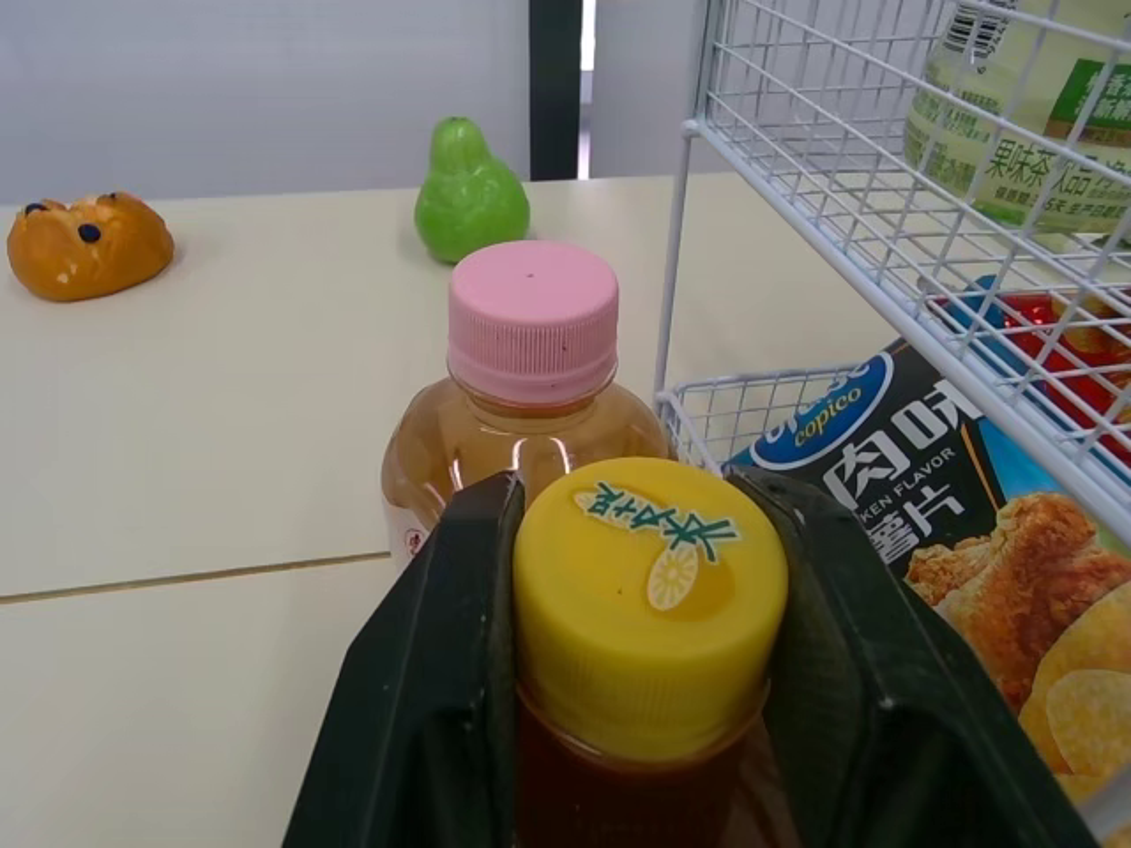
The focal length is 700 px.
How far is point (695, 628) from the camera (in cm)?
6.7
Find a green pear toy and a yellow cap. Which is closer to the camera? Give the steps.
Green pear toy: at (472, 186), depth ≈ 42.3 cm
Yellow cap: at (649, 592), depth ≈ 6.9 cm
Compare the depths: 6.9 < 42.3
Answer: yellow cap
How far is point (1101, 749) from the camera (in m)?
0.132
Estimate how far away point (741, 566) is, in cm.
7.3
